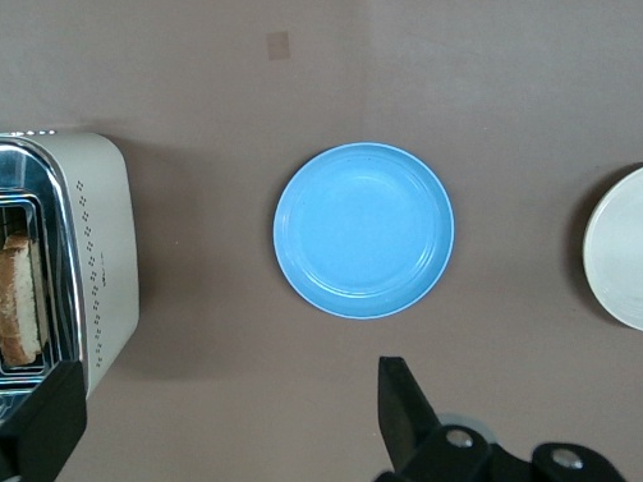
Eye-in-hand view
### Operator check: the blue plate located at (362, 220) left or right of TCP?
right

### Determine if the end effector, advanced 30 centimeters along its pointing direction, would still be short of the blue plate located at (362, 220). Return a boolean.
true

